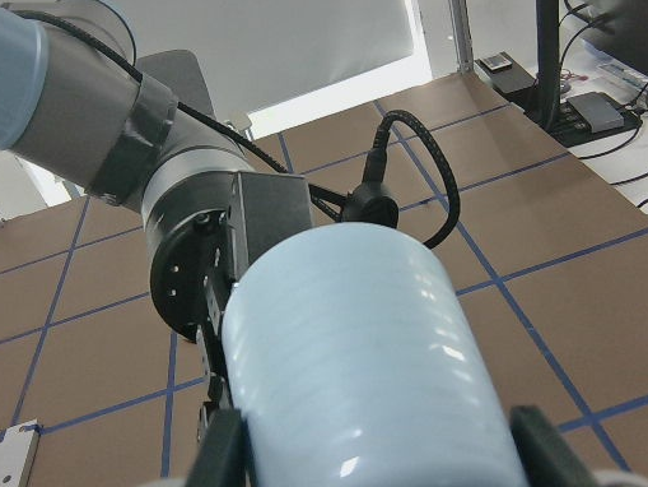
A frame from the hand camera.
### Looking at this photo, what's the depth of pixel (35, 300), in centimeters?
110.9cm

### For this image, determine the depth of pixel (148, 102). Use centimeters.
35.5cm

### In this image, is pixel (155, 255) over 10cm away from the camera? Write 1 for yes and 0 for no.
1

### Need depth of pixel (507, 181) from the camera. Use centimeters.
99.3cm

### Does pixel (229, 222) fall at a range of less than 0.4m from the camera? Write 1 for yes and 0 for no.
1

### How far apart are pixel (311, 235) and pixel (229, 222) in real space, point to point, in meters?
0.064m

